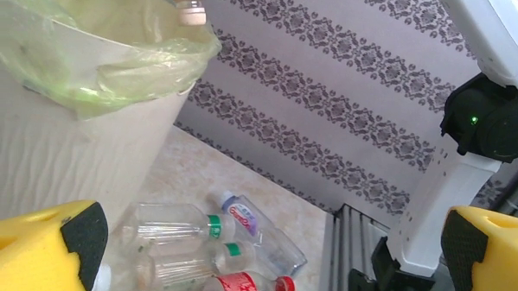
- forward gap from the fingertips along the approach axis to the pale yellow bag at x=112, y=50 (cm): 21.5
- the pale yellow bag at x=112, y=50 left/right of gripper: left
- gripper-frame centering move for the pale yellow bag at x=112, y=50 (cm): 14.1 left, 2.3 down
